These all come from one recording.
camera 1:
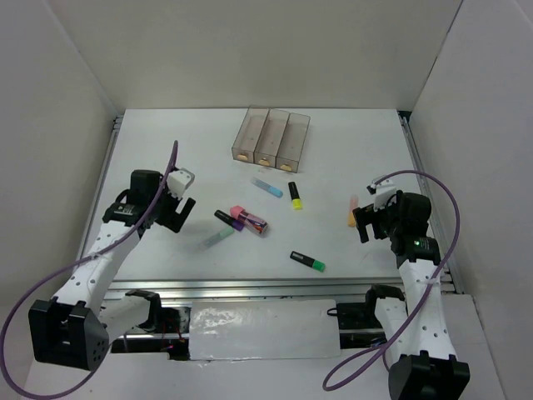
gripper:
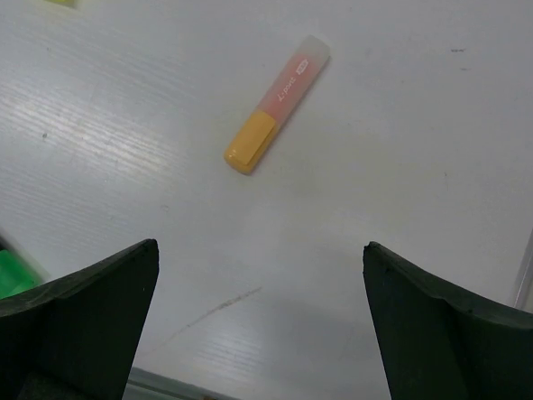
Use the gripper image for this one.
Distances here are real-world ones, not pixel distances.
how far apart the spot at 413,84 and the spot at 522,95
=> 10.2 cm.
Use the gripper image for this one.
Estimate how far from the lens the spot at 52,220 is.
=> 25.5 cm.
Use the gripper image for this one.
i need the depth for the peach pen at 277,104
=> 26.5 cm.
